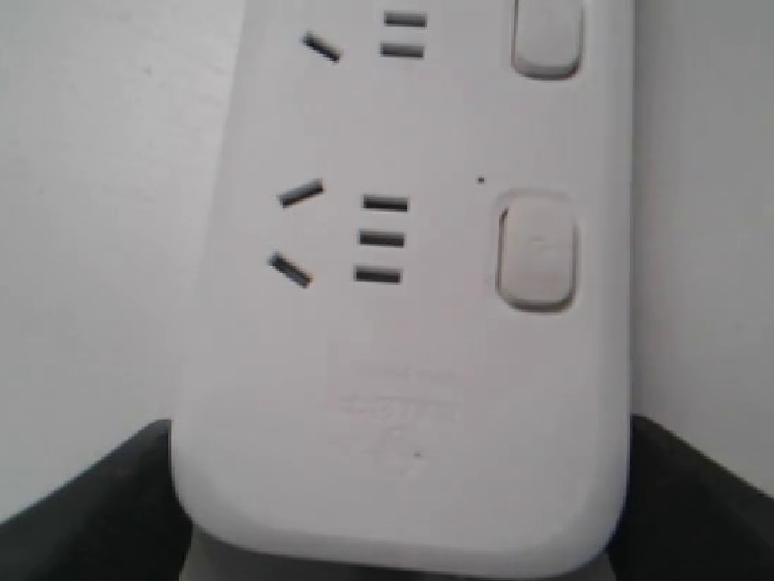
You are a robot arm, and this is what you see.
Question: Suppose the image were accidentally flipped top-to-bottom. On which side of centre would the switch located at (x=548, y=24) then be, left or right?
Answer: Right.

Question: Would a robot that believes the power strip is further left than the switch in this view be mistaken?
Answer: No.

